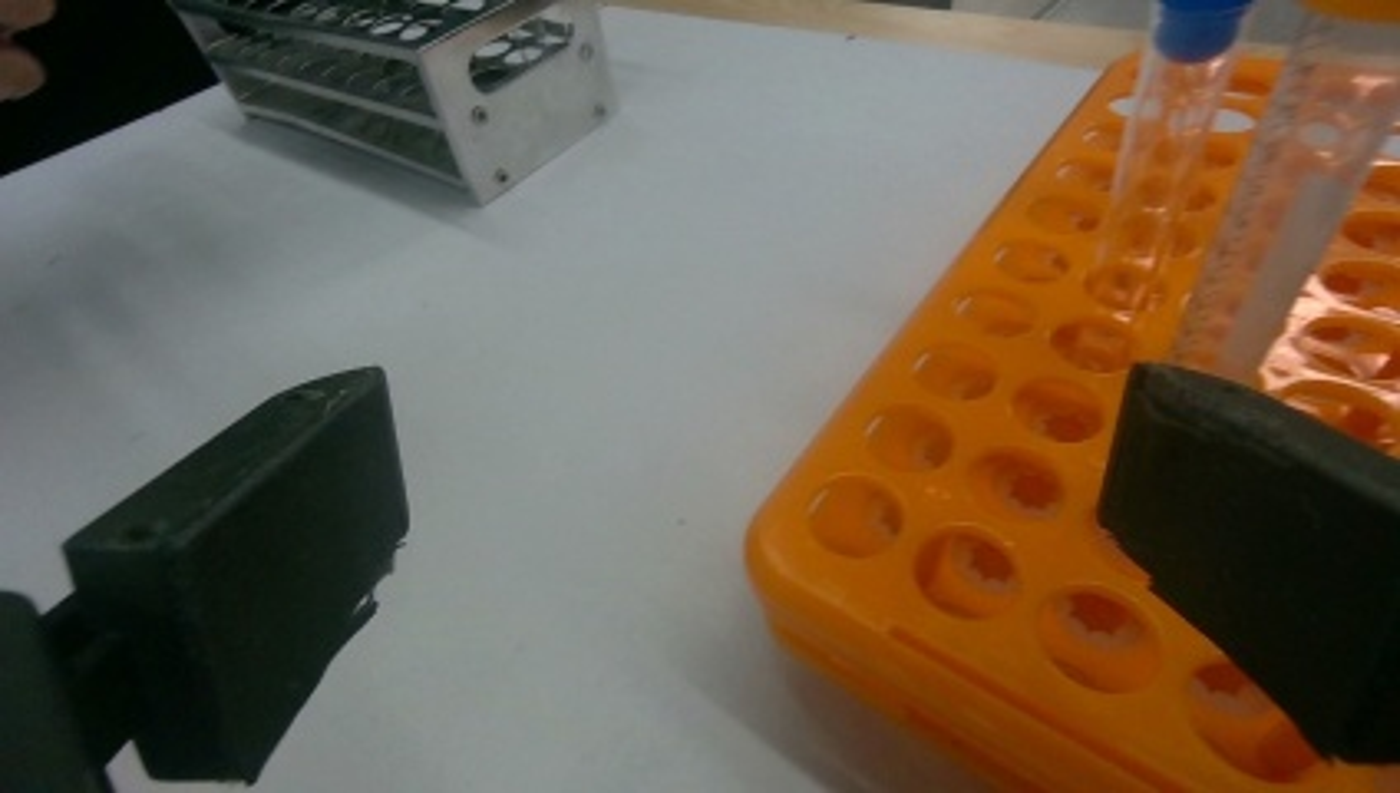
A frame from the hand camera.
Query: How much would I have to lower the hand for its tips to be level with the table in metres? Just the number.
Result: 0.083
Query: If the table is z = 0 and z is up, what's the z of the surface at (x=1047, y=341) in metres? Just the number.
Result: 0.050
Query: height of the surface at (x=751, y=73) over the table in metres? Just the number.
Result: 0.000
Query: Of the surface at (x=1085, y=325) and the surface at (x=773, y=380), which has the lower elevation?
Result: surface at (x=773, y=380)
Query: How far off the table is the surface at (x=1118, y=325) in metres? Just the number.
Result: 0.050
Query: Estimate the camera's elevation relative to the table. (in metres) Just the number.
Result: 0.170
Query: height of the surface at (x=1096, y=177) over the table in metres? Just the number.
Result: 0.047
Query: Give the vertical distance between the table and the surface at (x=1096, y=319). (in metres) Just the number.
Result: 0.049
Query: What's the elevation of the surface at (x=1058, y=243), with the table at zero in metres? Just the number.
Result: 0.050
